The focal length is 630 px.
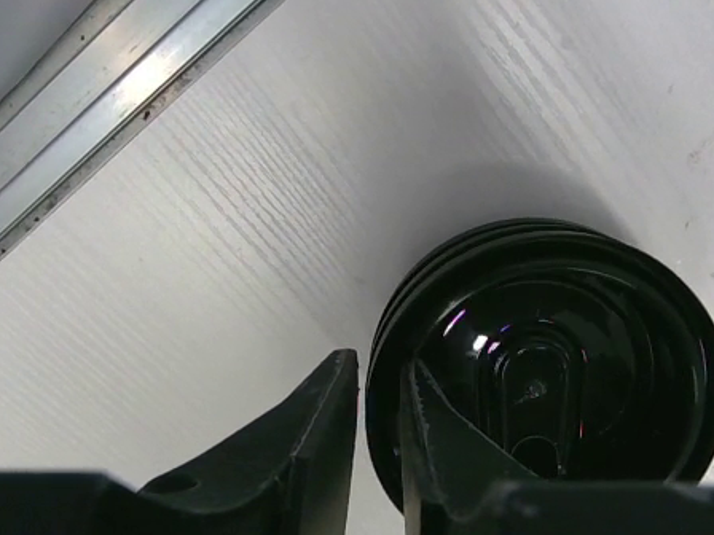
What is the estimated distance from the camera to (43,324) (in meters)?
0.206

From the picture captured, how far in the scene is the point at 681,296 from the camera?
140 mm

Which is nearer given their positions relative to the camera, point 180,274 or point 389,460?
point 389,460

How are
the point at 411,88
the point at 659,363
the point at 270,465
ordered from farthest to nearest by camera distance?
the point at 411,88 > the point at 659,363 > the point at 270,465

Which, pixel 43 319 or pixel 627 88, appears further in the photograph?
pixel 43 319

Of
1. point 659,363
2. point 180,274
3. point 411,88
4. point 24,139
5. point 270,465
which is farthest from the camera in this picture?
point 24,139

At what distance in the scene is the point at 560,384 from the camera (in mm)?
153

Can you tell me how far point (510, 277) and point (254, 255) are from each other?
8.1 cm

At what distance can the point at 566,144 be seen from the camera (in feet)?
0.556

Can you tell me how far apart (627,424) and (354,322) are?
0.085m

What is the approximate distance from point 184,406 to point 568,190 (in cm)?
14.2

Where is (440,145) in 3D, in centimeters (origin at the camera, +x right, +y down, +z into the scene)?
(2.3, -3.3, 17.3)

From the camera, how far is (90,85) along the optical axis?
0.210m

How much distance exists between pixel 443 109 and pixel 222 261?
7.9 centimetres

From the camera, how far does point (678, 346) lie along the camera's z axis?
0.470ft

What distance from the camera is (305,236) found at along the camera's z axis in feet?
0.613

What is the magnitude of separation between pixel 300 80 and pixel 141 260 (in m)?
0.074

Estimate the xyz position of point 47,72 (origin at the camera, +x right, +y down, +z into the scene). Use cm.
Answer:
(-10.0, -6.3, 21.1)

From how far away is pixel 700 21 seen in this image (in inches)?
6.12

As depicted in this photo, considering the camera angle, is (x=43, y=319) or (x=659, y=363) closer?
(x=659, y=363)

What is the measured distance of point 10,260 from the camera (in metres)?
0.199

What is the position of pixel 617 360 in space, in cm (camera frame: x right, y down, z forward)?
(6.6, 2.3, 15.3)

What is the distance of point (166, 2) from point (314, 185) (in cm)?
7.5
